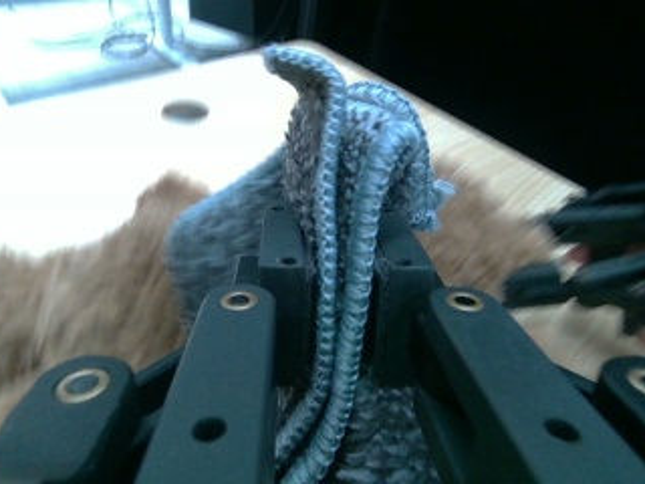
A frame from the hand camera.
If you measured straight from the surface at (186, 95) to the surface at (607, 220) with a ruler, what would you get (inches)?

16.1 inches

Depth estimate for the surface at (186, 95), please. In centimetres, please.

47.3 centimetres

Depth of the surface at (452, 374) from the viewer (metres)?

0.066 metres

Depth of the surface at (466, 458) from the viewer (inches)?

2.5 inches

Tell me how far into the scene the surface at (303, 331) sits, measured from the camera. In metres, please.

0.086 metres

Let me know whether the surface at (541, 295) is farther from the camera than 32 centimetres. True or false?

false

